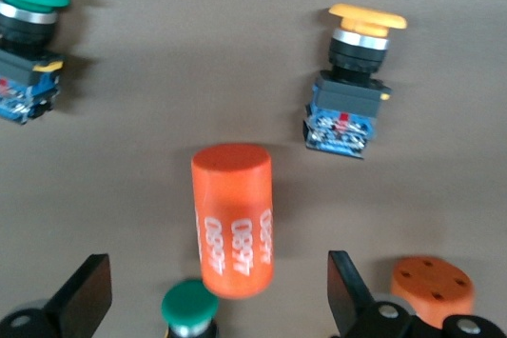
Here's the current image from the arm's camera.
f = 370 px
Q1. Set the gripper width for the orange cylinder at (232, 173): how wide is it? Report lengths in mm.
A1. 43

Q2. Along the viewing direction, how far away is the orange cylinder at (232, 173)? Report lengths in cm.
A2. 19.7

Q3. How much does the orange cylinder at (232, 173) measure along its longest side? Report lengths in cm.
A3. 9.0

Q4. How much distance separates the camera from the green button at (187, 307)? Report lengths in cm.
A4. 24.6

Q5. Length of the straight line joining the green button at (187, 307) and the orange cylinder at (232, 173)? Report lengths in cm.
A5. 11.3

